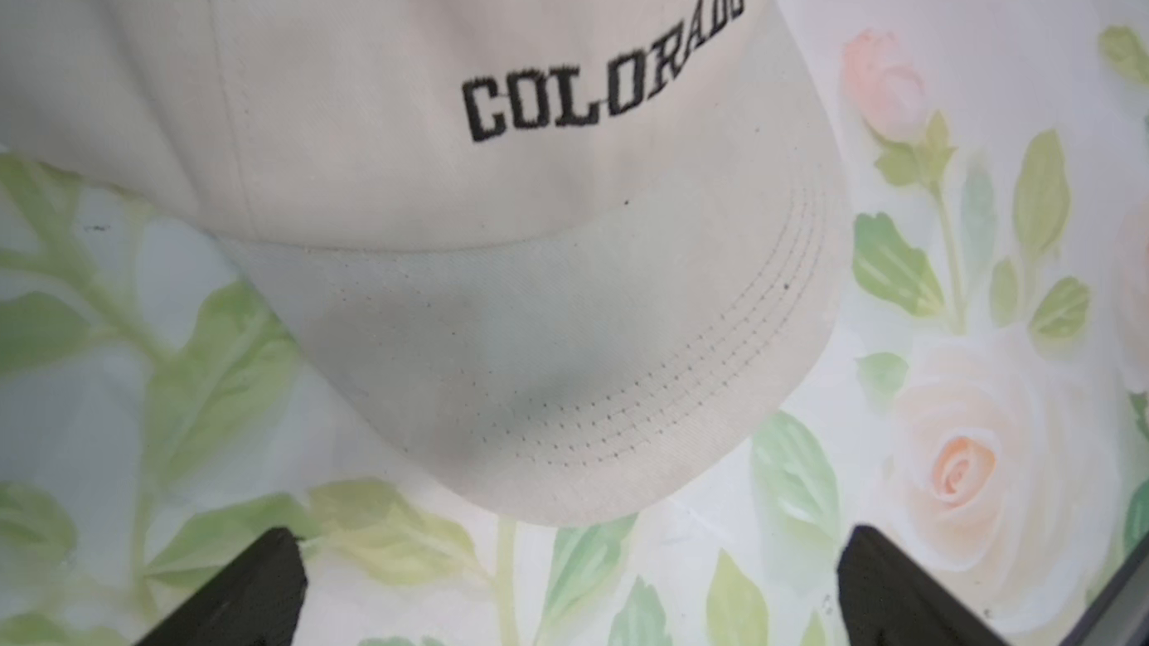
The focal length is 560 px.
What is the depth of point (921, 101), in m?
0.215
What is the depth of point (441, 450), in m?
0.154
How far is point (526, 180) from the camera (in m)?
0.129
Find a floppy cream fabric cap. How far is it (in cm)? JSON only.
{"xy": [381, 10], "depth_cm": 9.8}
